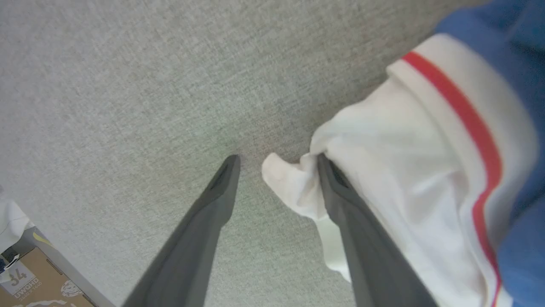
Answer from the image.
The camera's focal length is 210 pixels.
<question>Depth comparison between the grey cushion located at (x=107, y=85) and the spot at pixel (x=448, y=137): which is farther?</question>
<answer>The grey cushion located at (x=107, y=85), I'd say.</answer>
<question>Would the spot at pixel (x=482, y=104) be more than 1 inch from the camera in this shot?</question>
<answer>yes</answer>
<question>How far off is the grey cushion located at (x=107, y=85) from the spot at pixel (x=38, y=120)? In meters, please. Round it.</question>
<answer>That's roughly 0.06 meters.</answer>
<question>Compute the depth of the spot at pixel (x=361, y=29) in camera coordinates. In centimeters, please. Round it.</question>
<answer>Estimated at 6 centimeters.</answer>
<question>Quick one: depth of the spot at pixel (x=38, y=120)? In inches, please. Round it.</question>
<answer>Roughly 4 inches from the viewpoint.</answer>
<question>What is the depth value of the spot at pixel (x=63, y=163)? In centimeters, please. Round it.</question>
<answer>That's 12 centimeters.</answer>
